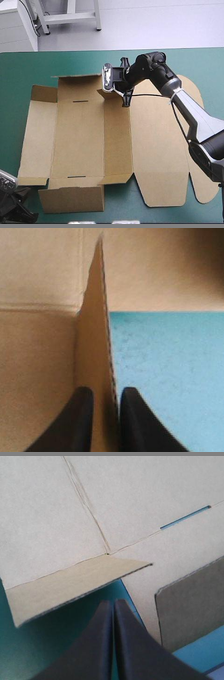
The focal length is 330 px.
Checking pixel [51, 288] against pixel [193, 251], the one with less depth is pixel [51, 288].
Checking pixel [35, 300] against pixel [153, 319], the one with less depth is pixel [35, 300].
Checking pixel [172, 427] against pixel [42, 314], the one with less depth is pixel [42, 314].
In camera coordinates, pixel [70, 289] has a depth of 24.6 cm.
